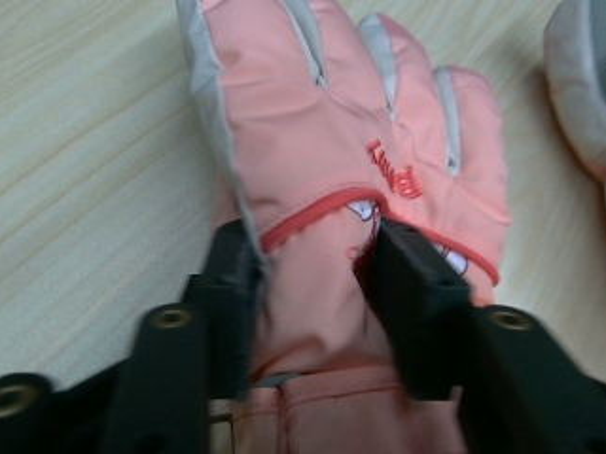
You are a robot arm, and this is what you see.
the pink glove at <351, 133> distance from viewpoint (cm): 10.0
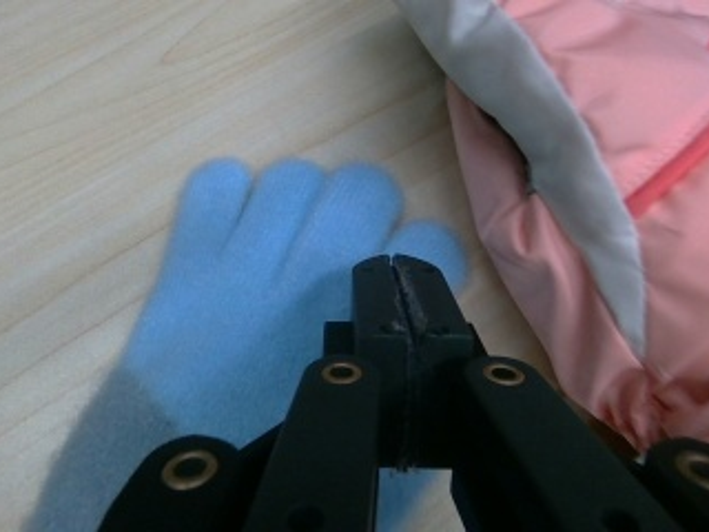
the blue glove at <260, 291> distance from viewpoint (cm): 12.1
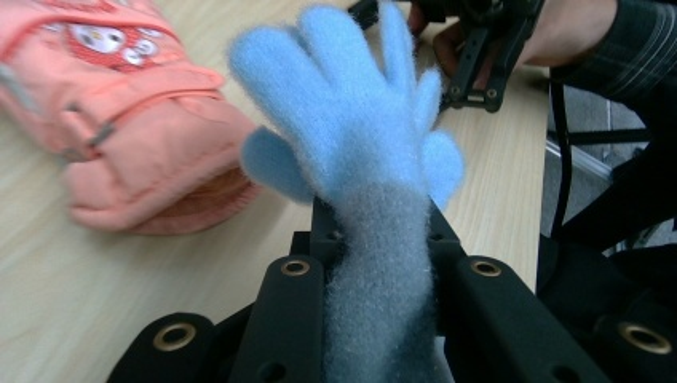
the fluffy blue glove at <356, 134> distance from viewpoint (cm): 9.2
